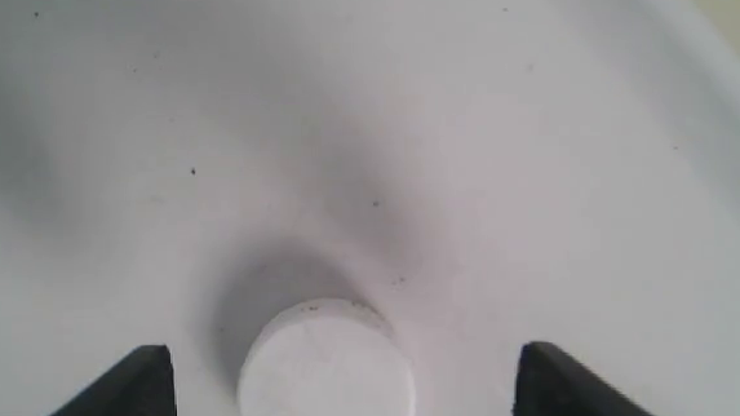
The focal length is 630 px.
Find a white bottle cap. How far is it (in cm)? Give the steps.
Pixel: (326, 381)
Edges: (239, 394), (413, 394)
Size in the image = 413 − 239 = 174 px
Physical size ≈ 4.1 cm
Depth = focal length × physical size ÷ size in the image = 630 × 4.1 ÷ 174 = 14.8 cm
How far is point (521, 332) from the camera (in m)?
0.156
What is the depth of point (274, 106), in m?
0.155
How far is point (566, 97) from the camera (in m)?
0.151
